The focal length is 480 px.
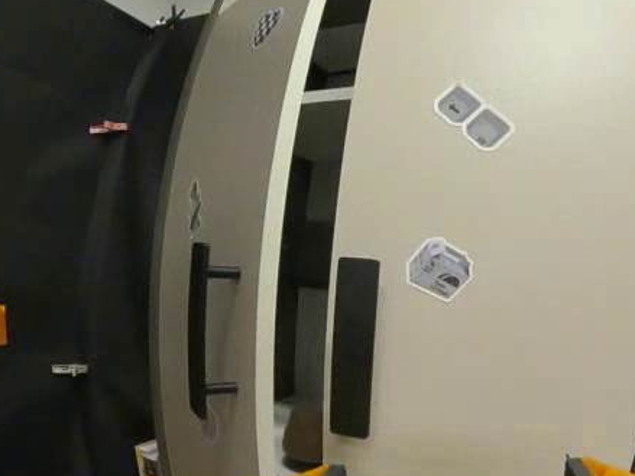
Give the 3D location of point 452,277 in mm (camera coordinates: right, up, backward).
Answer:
(96, -32, -321)

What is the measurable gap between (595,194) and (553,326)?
112 mm

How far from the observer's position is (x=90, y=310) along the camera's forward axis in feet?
3.876

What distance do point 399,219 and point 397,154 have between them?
0.059 metres

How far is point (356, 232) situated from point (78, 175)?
3.653 feet

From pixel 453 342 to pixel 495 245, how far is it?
0.282 ft

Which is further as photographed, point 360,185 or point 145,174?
point 145,174

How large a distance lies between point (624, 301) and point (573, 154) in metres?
0.128

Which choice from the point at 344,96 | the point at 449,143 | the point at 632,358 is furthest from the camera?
the point at 344,96

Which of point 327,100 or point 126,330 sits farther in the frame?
point 126,330

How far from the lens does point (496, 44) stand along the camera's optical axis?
1.069 ft

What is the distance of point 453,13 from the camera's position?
346mm

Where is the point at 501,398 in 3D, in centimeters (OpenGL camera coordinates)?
(12.7, -13.2, -29.4)

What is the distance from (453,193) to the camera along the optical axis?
0.327 metres

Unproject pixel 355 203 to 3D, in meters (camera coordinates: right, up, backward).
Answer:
(0.029, 0.031, -0.361)

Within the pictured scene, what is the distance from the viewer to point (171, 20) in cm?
132.1

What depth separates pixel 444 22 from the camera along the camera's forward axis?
34.8 centimetres

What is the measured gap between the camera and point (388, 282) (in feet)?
1.121

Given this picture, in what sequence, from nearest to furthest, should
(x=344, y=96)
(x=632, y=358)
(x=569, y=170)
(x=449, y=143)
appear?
(x=632, y=358) < (x=569, y=170) < (x=449, y=143) < (x=344, y=96)

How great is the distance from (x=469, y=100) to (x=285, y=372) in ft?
1.850

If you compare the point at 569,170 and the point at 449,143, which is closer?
the point at 569,170

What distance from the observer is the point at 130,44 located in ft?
4.291

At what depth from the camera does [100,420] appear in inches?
44.82
